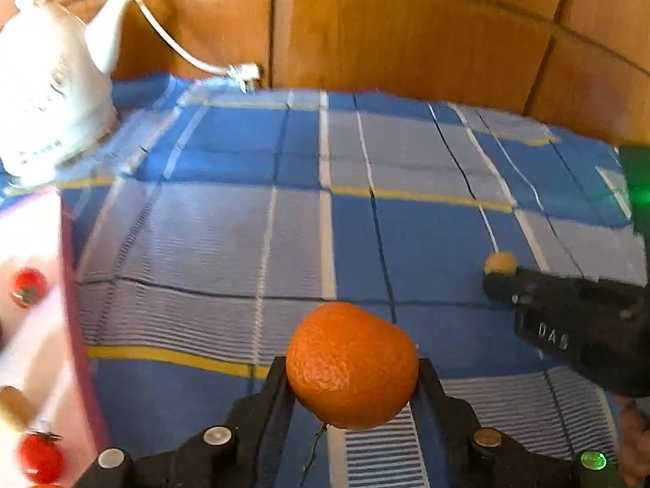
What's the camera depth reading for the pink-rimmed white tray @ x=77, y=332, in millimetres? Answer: 153
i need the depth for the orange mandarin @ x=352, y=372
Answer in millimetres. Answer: 98
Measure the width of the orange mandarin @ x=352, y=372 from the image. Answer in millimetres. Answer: 41
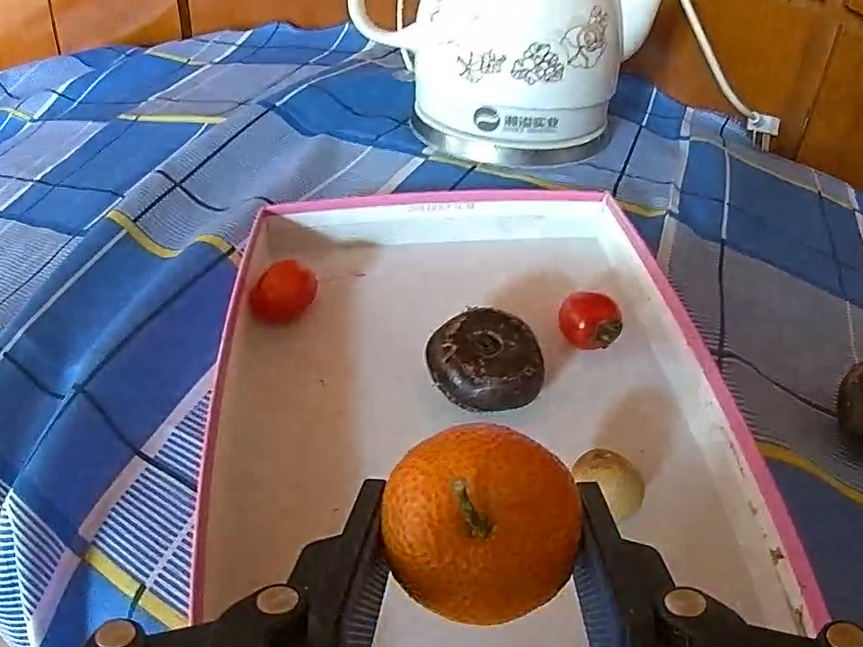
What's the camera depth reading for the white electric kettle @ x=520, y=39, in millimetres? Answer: 302
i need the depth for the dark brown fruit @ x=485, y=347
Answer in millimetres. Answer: 211
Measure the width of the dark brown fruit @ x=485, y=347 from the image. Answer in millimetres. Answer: 43
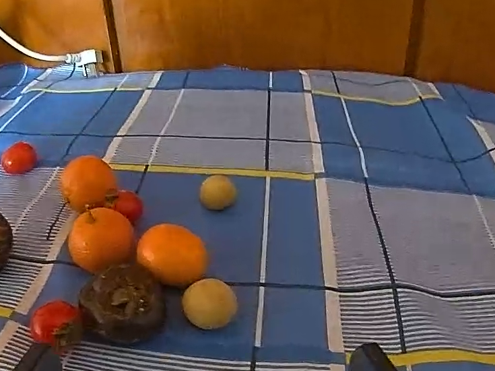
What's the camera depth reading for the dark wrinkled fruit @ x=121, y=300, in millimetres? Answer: 199
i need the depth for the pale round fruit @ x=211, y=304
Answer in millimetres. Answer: 203
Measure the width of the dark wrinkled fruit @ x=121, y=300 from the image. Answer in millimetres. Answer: 42
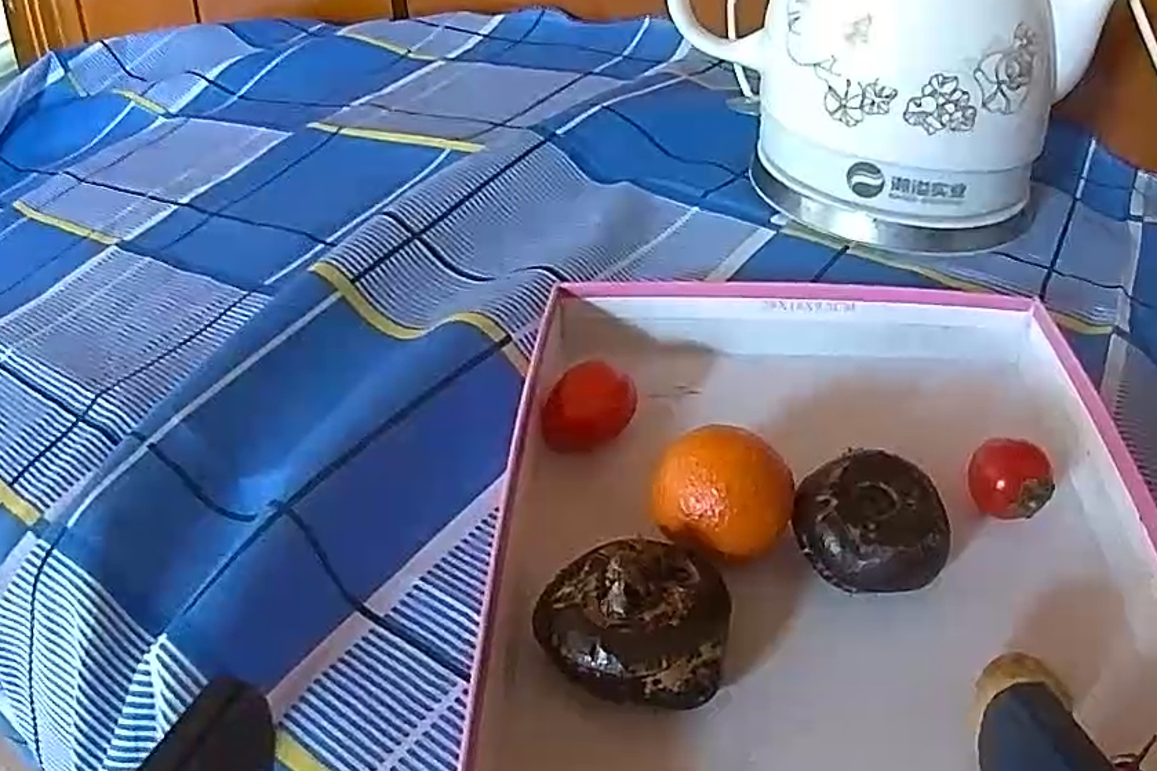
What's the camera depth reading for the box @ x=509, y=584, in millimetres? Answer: 216
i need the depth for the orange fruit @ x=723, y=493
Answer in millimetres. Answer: 222
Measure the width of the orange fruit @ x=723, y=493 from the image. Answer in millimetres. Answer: 39
